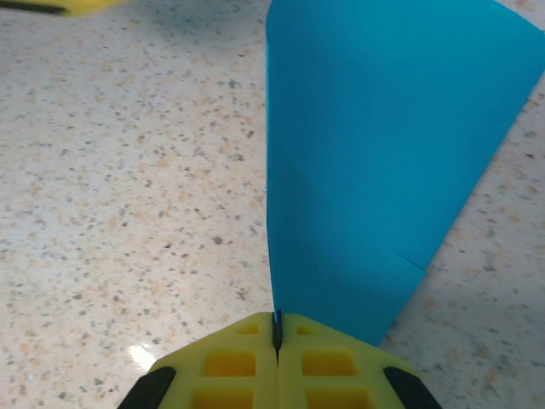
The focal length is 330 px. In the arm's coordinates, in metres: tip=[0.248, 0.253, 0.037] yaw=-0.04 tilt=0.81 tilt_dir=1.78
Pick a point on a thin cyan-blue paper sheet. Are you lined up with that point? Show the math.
Thin cyan-blue paper sheet: pixel (396, 97)
Spot straight below the gripper: (298, 328)
Error right in the image ~ 0.044 m
Error up in the image ~ 0.087 m
Image right, in the arm's axes = (cos(yaw), sin(yaw)) = (cos(-0.04), sin(-0.04)) = (0.999, -0.040)
Image up, in the arm's axes = (-sin(yaw), cos(yaw)) = (0.040, 0.999)
Move = error right * image right + error up * image up = 0.044 * (0.999, -0.040) + 0.087 * (0.040, 0.999) = (0.047, 0.085) m
Goal = tip + move = (0.248, 0.253) + (0.047, 0.085) = (0.295, 0.338) m
Distance to move = sqrt(0.047**2 + 0.085**2) = 0.097 m
Lined up (within 0.02 m)? 0.097 >= 0.02, so no
